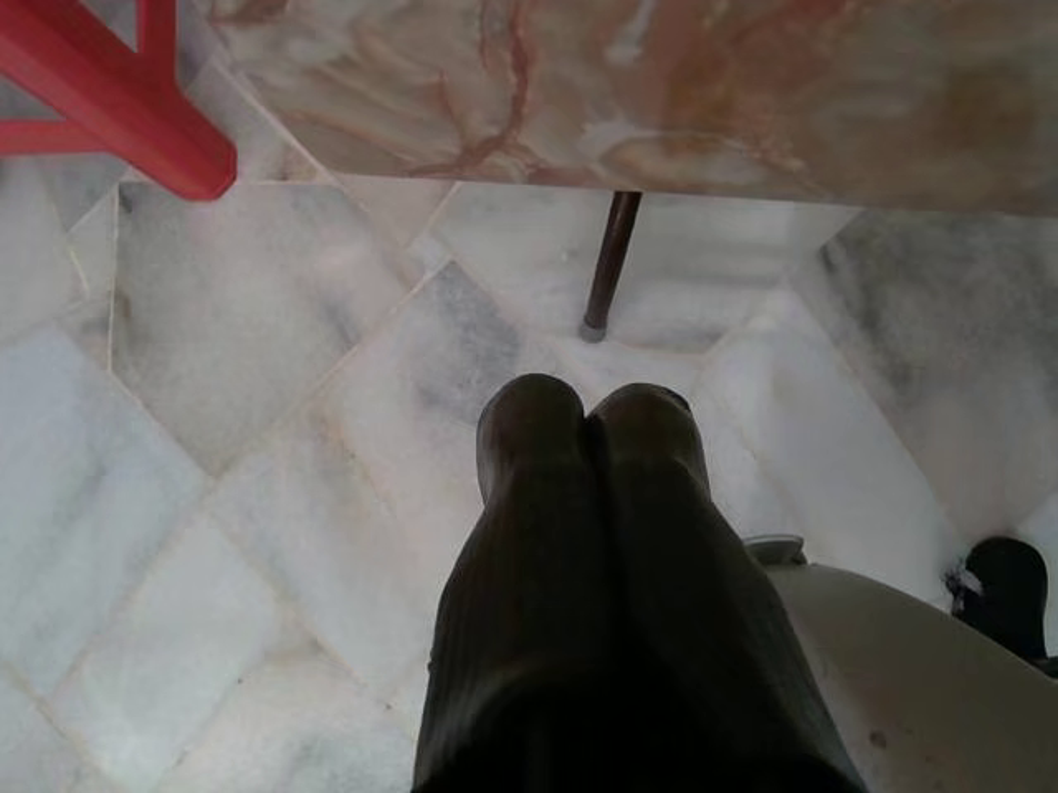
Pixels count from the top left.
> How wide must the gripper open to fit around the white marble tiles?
29.7 cm
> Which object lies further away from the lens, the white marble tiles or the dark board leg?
the white marble tiles
